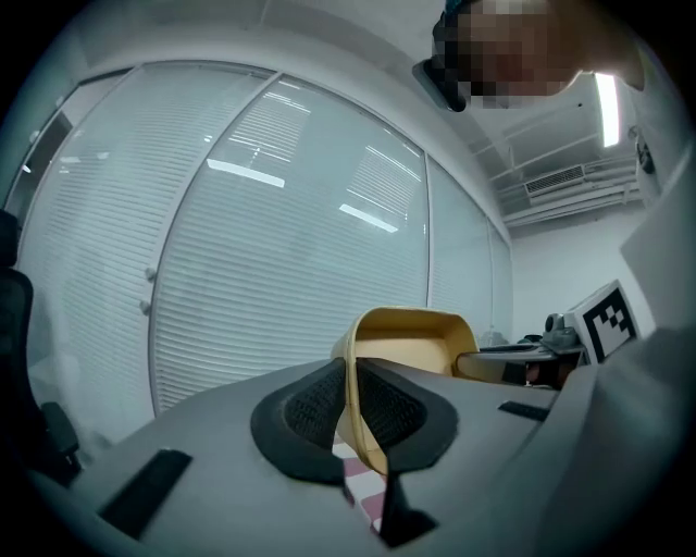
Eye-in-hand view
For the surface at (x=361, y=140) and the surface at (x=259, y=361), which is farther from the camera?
The surface at (x=361, y=140).
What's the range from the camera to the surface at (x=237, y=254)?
17.5 inches.
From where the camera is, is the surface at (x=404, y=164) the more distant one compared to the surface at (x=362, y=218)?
Yes.
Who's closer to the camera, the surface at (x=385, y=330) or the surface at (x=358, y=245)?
The surface at (x=385, y=330).
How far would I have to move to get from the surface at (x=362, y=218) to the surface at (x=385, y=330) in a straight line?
23.7 inches.
